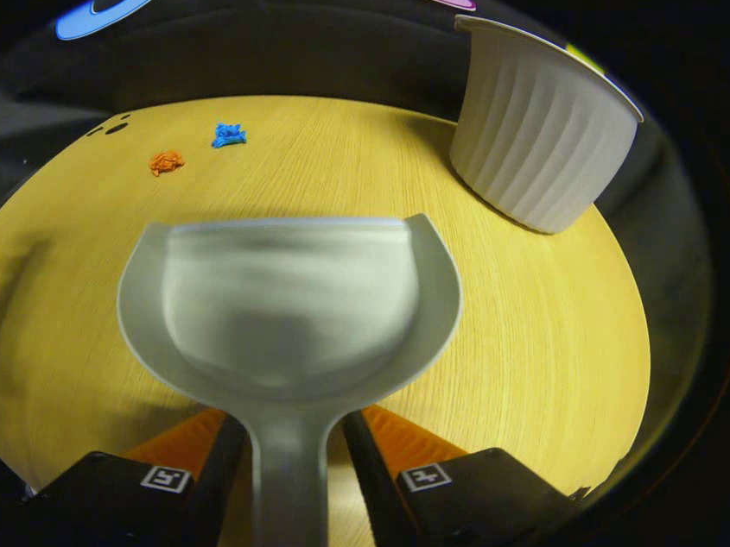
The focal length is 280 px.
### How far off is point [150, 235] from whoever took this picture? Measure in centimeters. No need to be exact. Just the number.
14

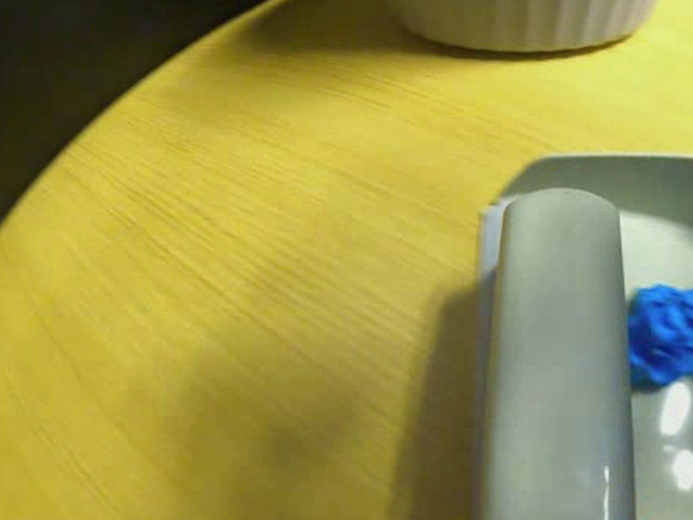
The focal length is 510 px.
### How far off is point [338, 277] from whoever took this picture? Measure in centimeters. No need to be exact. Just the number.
23

